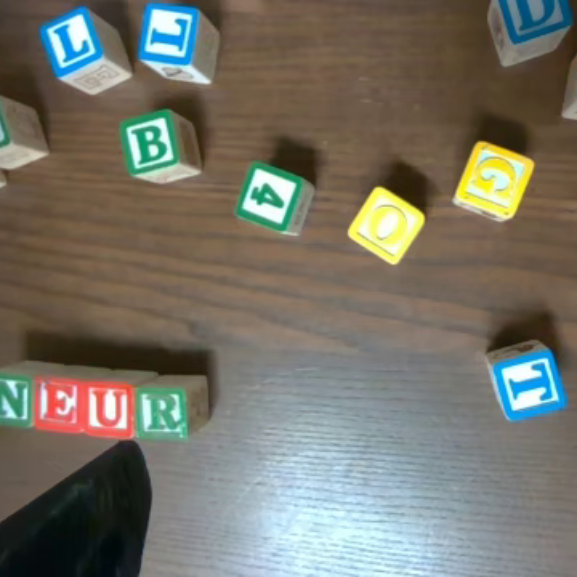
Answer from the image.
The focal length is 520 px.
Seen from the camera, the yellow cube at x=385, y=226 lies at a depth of twenty-six centimetres.
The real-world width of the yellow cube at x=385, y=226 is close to three centimetres.
